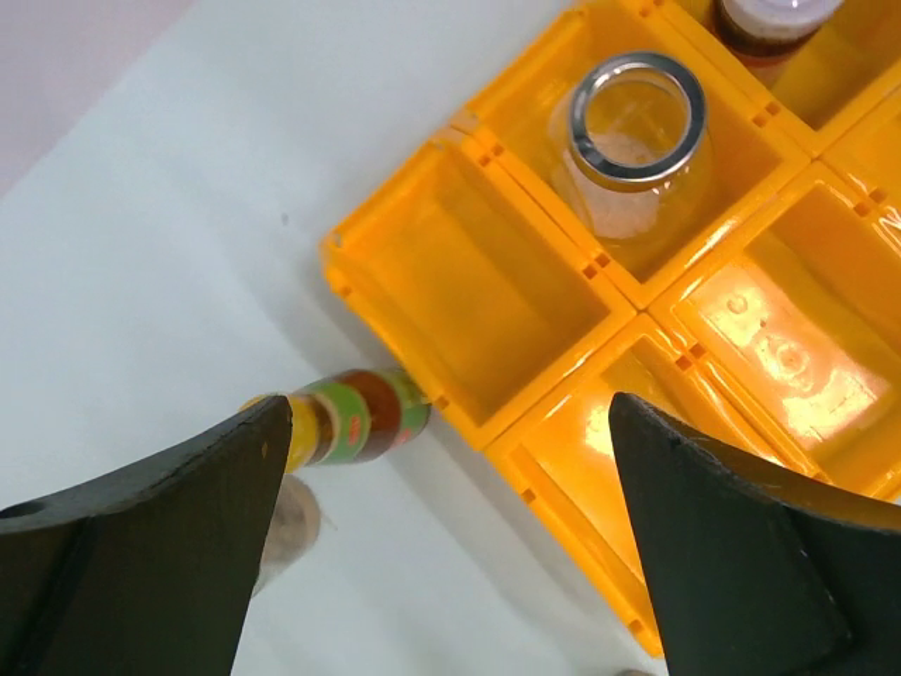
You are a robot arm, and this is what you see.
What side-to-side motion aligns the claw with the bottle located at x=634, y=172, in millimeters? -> 92 millimeters right.
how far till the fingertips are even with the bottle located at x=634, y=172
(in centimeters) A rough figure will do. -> 16 centimeters.
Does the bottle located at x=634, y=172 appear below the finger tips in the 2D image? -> No.
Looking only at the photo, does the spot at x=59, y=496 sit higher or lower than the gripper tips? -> Lower.
